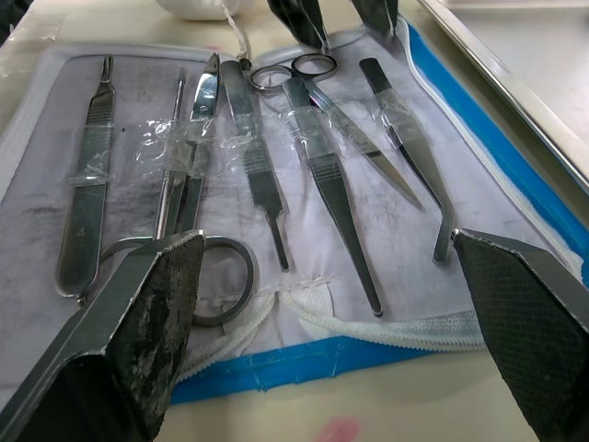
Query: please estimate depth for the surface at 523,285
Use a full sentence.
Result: The depth of the surface at 523,285 is 2.7 inches.
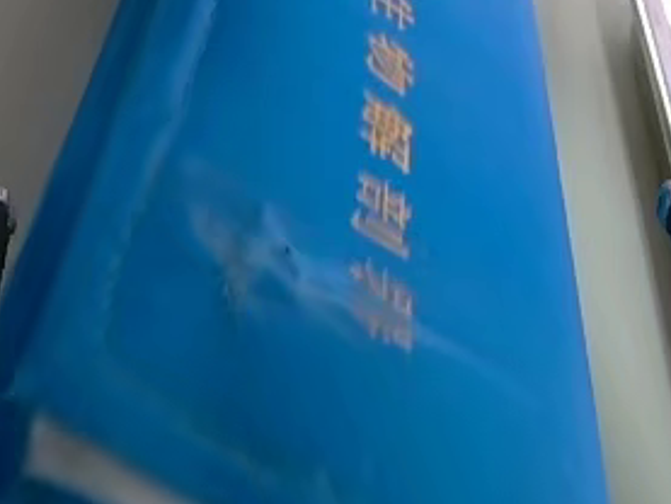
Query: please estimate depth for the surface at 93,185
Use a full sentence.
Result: The depth of the surface at 93,185 is 4.2 inches.
